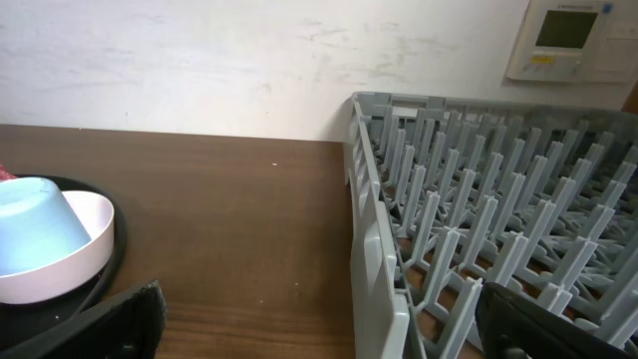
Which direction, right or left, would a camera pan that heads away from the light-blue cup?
right

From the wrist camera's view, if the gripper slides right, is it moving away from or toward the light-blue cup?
away from

